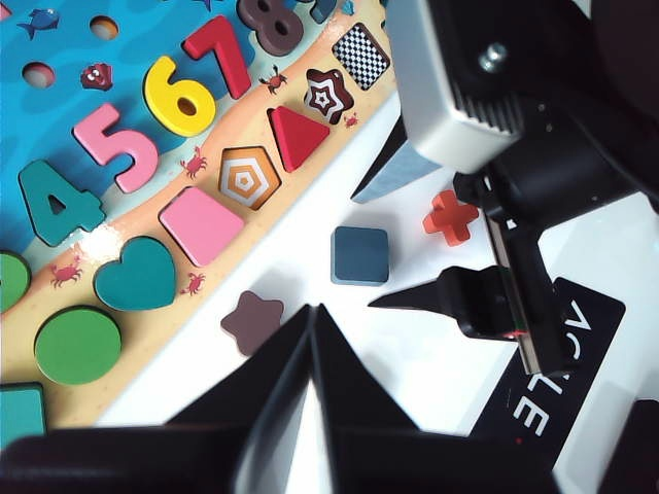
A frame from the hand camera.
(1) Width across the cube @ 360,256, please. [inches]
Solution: 1.4 in
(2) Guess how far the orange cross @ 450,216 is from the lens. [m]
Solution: 0.288 m
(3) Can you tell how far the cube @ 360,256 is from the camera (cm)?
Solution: 26.6 cm
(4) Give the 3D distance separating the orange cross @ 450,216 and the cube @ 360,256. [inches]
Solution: 2.6 in
